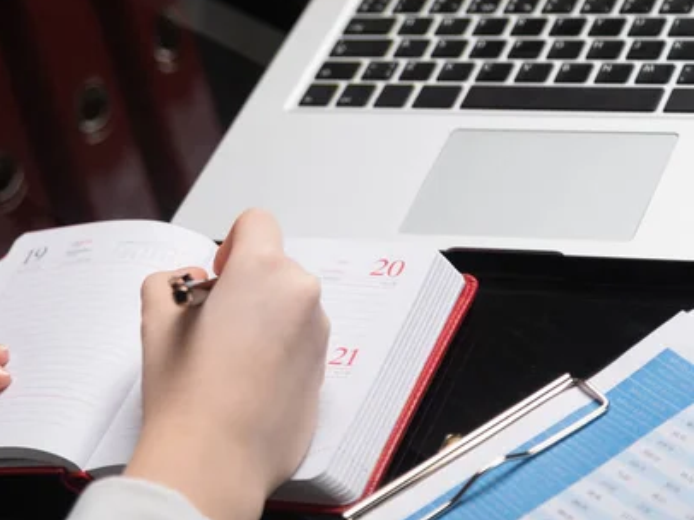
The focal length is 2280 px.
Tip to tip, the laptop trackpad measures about 4.0 inches.
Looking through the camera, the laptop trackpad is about 36.9 inches away.
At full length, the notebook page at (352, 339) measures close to 6.1 inches.
